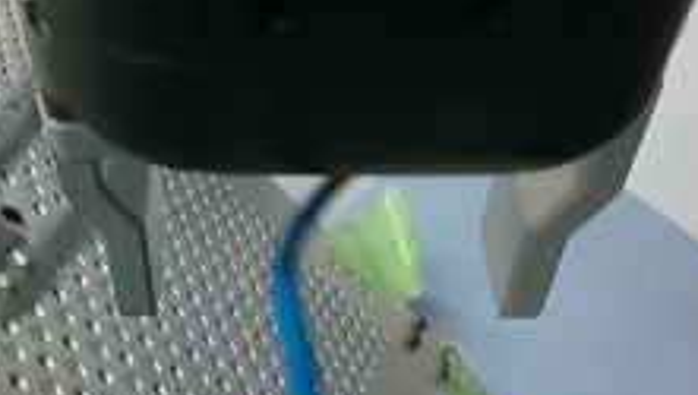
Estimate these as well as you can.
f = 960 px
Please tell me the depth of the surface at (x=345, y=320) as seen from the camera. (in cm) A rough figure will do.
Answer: 59 cm
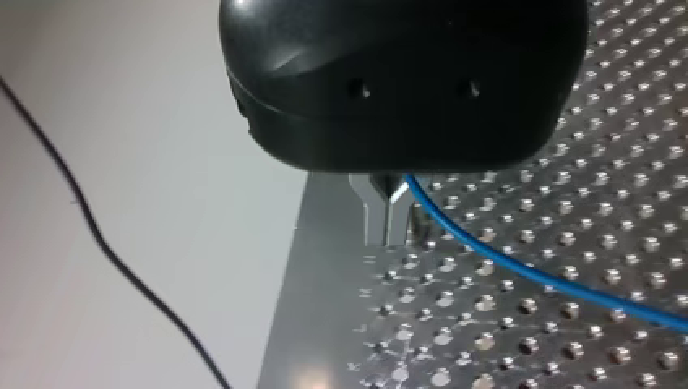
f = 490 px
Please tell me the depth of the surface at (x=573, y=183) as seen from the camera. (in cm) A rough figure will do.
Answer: 28 cm
